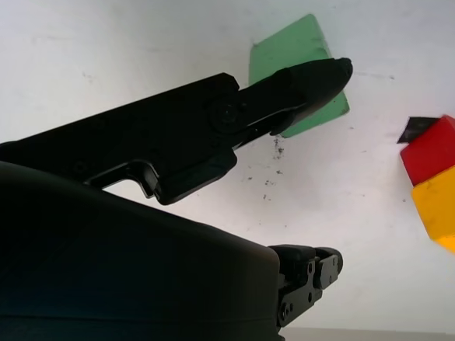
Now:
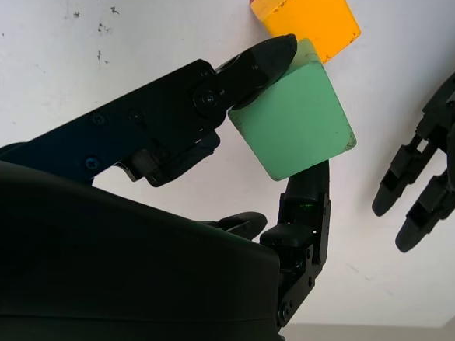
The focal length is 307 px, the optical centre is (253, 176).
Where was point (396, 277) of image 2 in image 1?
out of view
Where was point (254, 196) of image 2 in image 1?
[387, 261]
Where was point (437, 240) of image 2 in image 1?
out of view
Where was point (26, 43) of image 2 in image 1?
[212, 197]
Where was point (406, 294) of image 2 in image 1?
out of view
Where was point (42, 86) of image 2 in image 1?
[220, 216]
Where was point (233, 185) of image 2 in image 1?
[368, 256]
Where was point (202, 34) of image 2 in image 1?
[350, 176]
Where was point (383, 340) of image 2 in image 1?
out of view
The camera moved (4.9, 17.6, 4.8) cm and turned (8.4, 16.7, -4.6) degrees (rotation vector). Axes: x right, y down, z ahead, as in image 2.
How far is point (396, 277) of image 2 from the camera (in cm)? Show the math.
Match in image 1: out of view, so can't triangulate
Depth ≈ 61.1 cm
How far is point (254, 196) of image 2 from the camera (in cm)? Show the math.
Match in image 1: (387, 261)
Lens distortion: small
With the camera's turn undone = (387, 261) rotated by (-8.4, -16.7, 4.6) degrees = (286, 310)
Shift in y = 310 - 196 = 114 px
Pixels from centre = 310 - 176 = 134 px
Depth = (focal length × move down - pixels from centre × move ahead) / shift = (307 × 17.6 - 134 × 4.8) / 114 = (5403.2 - 643.2) / 114 = 4760 / 114 = 41.8 cm
